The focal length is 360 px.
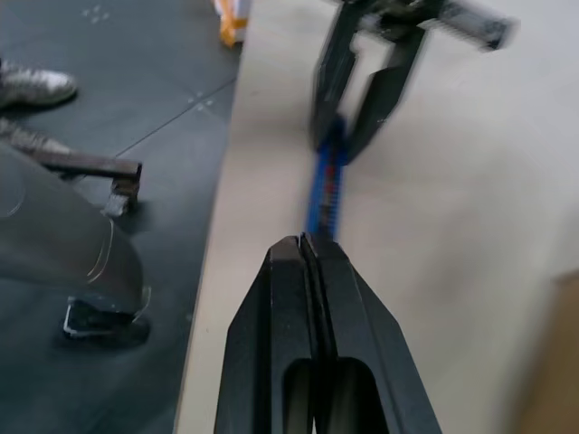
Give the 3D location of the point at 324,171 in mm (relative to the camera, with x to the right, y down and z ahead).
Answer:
(20, -23, 183)

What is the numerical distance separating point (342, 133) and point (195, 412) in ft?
0.49

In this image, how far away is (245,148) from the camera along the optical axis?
0.619ft

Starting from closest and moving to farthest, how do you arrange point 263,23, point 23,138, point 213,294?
point 213,294, point 263,23, point 23,138

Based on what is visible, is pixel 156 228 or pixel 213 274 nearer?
pixel 213 274

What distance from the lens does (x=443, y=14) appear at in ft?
0.51

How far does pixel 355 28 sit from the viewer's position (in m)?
0.17

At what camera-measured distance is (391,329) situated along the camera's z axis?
0.210 feet

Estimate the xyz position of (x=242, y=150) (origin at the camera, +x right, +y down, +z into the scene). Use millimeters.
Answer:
(-22, -34, 188)

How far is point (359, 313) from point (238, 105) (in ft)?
0.54

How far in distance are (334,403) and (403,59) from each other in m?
0.16

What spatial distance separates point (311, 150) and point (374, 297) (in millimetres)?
136

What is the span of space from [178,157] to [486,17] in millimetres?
833

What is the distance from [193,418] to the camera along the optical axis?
0.13 metres

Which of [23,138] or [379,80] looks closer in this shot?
[379,80]

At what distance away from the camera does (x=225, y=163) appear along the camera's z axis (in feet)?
0.60

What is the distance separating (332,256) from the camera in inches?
2.98

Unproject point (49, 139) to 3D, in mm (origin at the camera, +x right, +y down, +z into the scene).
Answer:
(-530, -172, 805)

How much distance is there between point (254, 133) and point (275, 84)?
0.133 ft

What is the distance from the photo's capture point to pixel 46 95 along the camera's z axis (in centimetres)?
84.5

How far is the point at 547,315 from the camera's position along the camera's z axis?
181mm

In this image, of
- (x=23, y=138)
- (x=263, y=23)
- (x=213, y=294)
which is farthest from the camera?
(x=23, y=138)

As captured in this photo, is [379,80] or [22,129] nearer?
[379,80]
